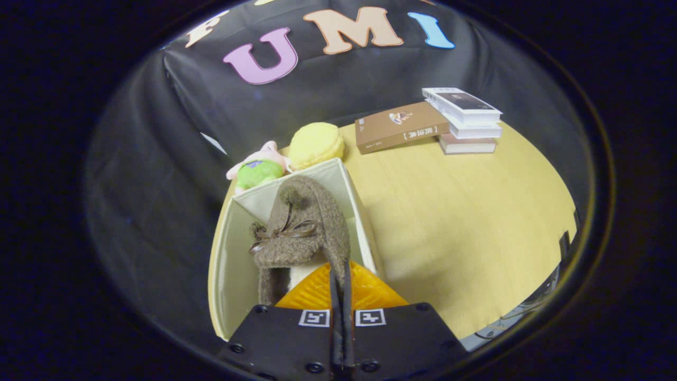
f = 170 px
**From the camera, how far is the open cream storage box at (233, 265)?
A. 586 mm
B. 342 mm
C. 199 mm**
C

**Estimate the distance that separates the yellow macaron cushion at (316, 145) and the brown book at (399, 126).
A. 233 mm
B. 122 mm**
A

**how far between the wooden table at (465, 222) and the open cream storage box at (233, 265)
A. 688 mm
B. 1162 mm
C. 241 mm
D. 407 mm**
D

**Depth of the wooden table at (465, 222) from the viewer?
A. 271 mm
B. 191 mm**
A

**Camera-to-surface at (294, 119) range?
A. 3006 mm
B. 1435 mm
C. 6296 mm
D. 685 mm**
D

